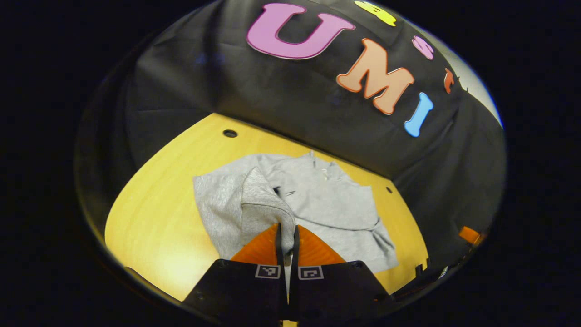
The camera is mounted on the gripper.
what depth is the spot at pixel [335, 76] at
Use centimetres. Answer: The spot at pixel [335, 76] sits about 39 cm away.
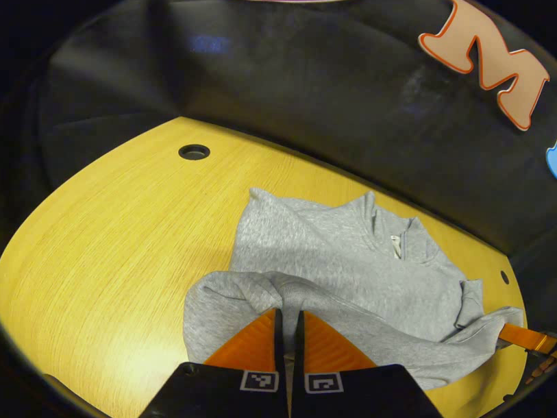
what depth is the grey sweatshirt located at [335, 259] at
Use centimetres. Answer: The grey sweatshirt located at [335, 259] sits about 22 cm away.
